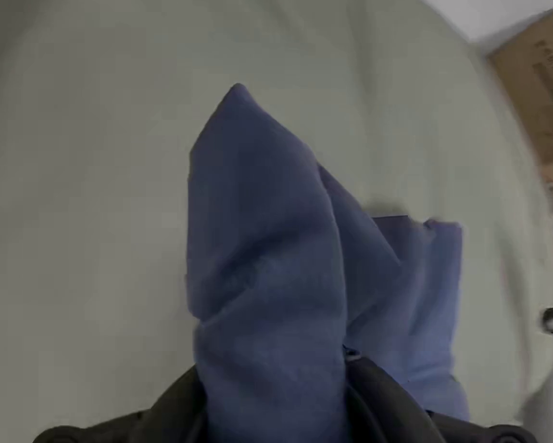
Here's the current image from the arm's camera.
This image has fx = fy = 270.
> When you look at this picture and think about how far things are from the camera, which would you say is nearer, point <406, 8> or point <100, 327>?
Point <100, 327>.
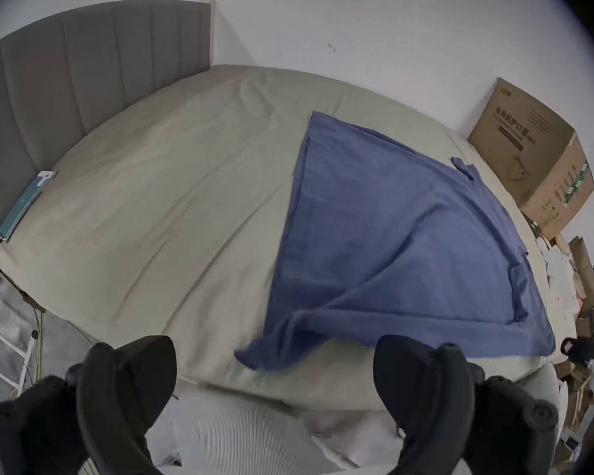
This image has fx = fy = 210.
> When you look at this picture and think about how far things are from the camera, which would you say is nearer, point <125, 233> or point <254, 86>?
Point <125, 233>.
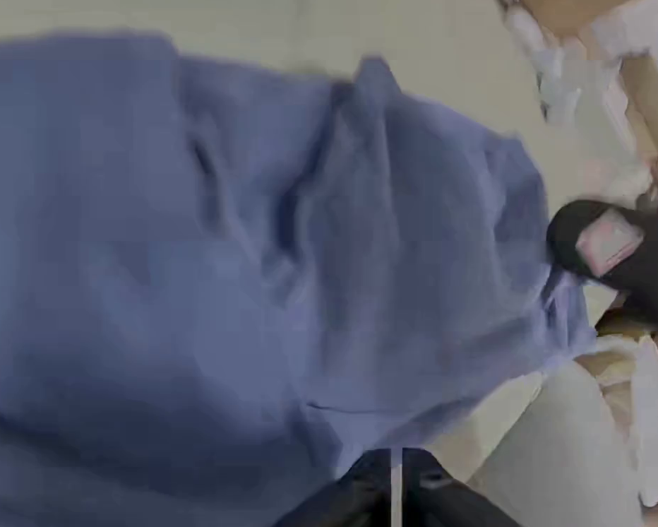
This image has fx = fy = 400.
> When you look at this picture and think about how far things are from the camera, which would you say is nearer, point <219, 127> or point <387, 48>?
Point <219, 127>.
